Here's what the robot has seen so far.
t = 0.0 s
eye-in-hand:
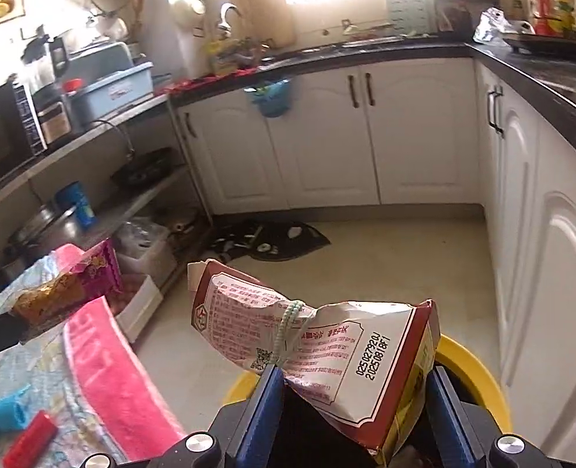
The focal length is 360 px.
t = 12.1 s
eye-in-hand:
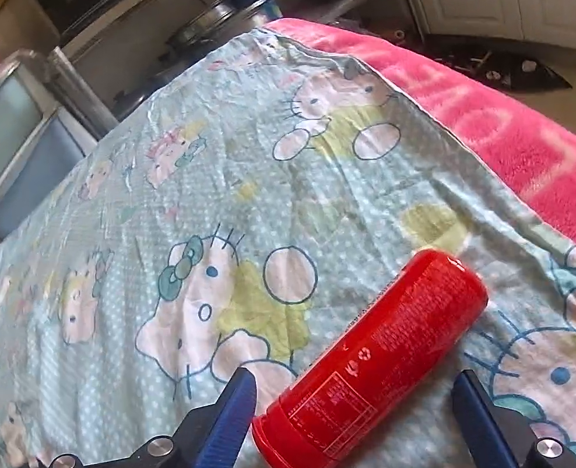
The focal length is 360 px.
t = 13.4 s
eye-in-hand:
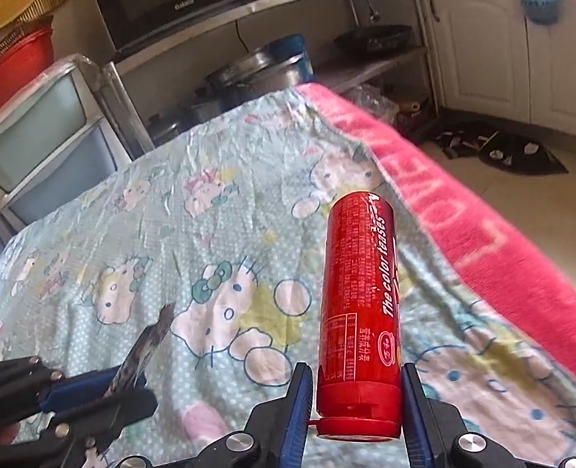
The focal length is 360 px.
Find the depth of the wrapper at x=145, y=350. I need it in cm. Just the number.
15
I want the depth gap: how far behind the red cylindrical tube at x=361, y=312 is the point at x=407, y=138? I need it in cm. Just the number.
125
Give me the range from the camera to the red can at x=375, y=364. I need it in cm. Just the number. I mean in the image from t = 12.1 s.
10
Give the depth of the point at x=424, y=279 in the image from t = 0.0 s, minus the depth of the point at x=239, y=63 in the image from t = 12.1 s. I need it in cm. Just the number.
71
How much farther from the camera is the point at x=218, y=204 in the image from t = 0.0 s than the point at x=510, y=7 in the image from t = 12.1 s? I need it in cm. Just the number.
86
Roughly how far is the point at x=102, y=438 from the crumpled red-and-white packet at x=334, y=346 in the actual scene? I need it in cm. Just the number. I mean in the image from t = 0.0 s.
29
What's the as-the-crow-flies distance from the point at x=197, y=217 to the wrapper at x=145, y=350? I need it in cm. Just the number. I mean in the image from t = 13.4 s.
26
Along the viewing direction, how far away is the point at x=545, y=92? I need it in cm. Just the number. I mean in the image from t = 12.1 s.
91
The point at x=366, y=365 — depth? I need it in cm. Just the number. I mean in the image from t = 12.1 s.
10
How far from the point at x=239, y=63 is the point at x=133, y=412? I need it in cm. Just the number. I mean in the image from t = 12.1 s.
41
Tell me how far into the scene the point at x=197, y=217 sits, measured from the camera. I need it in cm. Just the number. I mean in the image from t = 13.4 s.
39
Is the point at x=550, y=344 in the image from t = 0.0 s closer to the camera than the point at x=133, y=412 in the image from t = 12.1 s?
No
